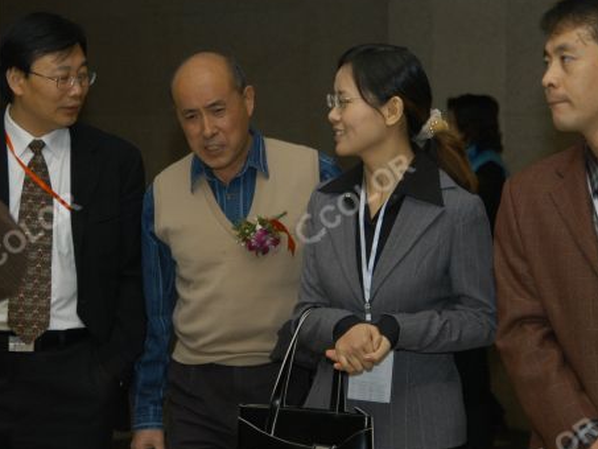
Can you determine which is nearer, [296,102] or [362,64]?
[362,64]

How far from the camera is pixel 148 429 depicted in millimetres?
3965

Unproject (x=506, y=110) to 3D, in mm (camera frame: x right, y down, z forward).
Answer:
(1343, -742, 8529)

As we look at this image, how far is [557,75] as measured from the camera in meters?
3.17

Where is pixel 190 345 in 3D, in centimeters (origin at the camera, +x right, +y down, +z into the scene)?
(-32, 36, 384)

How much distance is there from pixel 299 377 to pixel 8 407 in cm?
83

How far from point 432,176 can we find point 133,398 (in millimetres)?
1223

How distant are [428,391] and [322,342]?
11.7 inches

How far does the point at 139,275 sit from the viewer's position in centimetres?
397

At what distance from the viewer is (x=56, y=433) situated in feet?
12.1

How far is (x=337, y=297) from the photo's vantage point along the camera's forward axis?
3.44 metres

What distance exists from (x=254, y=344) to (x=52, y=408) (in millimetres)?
608

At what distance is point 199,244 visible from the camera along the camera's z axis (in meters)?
3.84

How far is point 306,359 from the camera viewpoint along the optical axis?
3502 millimetres

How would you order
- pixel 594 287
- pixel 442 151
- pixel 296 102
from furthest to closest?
pixel 296 102 → pixel 442 151 → pixel 594 287

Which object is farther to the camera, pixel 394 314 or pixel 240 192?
pixel 240 192

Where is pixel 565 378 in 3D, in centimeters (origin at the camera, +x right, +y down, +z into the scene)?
(63, 36, 310)

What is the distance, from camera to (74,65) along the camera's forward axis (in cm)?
387

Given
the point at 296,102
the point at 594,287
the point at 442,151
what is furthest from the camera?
the point at 296,102

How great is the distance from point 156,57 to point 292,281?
7.23 m

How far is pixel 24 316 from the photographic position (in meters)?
3.61

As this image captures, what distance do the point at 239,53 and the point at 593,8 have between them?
7371 millimetres

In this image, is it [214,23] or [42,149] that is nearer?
[42,149]
